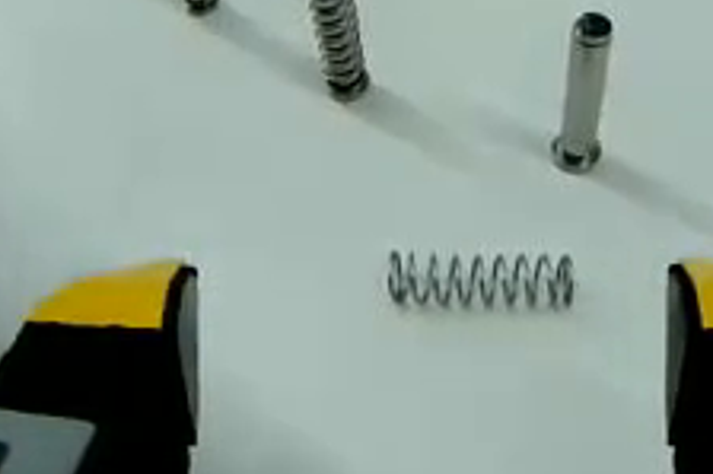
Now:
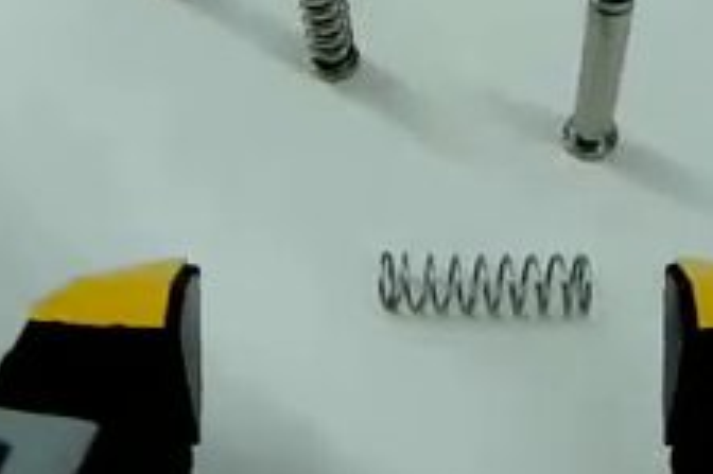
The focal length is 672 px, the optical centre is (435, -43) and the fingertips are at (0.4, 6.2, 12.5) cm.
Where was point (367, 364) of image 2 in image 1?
[377, 352]
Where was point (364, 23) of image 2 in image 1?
[374, 50]
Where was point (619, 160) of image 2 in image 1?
[601, 173]
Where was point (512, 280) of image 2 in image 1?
[504, 277]
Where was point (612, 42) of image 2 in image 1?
[594, 70]
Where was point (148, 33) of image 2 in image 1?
[168, 57]
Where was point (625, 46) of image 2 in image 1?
[605, 73]
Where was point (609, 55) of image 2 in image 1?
[591, 81]
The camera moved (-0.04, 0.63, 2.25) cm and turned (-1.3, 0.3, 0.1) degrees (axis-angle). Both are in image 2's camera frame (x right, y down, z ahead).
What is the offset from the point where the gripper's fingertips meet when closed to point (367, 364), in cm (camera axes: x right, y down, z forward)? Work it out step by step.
In image 1: (377, 352)
Lens distortion: large, but it has little effect on this depth
Without the rotation = (377, 352) rotated by (1.3, -0.3, -0.1) degrees = (375, 332)
Disparity in y = 332 − 364 = -32 px
Pixels from centre = 332 − (-43) = 375 px
Depth = (focal length × move down − pixels from centre × move ahead) ÷ disparity = (672 × 0.63 − 375 × 2.25) ÷ (-32) = (423.36 − 843.75) ÷ (-32) = -420.39 ÷ (-32) = 13.1 cm
Right of the camera ≈ -1.5 cm
Down from the camera ≈ 9.2 cm
From the fingertips = (right, down, depth) − fingertips = (-1.5, 9.2, 13.1) − (0.4, 6.2, 12.5) = (-1.9, 3.0, 0.6) cm
Between the fingers? no
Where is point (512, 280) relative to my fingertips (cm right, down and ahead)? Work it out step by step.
In image 1: (504, 277)
Lens distortion: too large to triangulate
Depth by eye ≈ 15.5 cm
Right of the camera ≈ 1.9 cm
Down from the camera ≈ 8.2 cm
From the fingertips = (right, down, depth) − fingertips = (1.9, 8.2, 15.5) − (0.4, 6.2, 12.5) = (1.5, 2.0, 3.0) cm
Between the fingers? no
